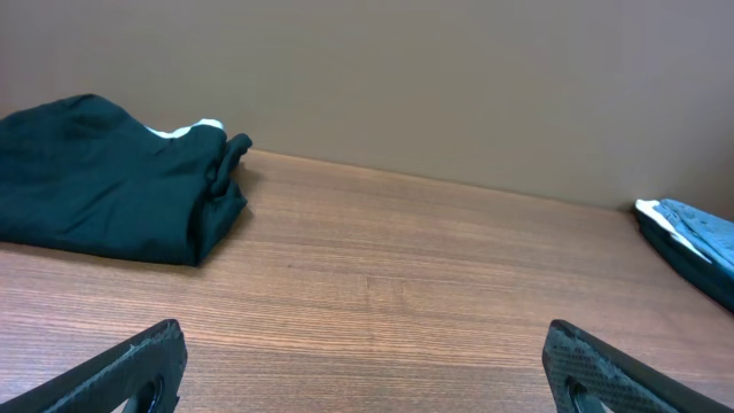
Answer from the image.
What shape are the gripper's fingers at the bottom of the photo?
They are long and narrow, with blunt, rounded tips.
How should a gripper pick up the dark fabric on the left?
Pinch a fold gently and lift slowly.
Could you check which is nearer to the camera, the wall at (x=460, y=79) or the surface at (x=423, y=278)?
surface at (x=423, y=278)
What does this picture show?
A wooden surface against a plain wall, with dark green folded fabric on the left, a stack of blue, white and dark fabric at the right edge, and two dark gripper fingers at the bottom.
